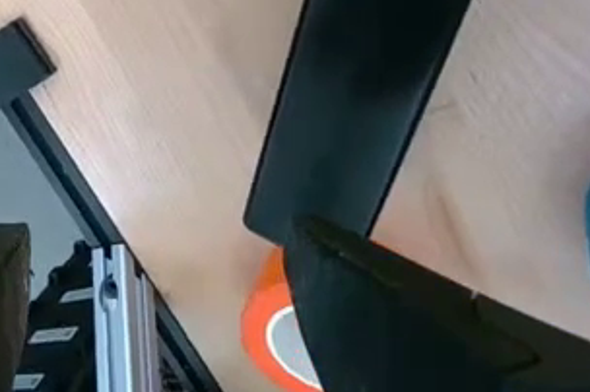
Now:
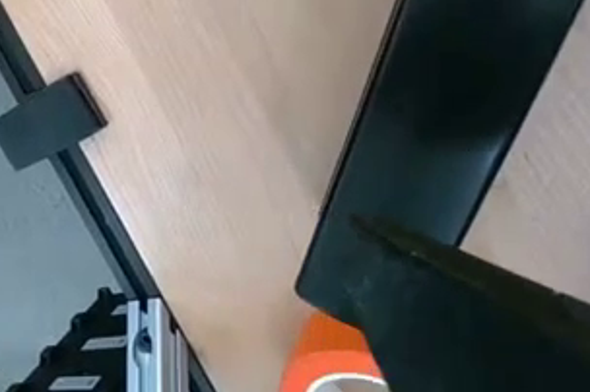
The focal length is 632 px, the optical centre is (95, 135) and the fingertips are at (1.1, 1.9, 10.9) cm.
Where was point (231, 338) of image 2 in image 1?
[196, 277]
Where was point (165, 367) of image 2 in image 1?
[132, 312]
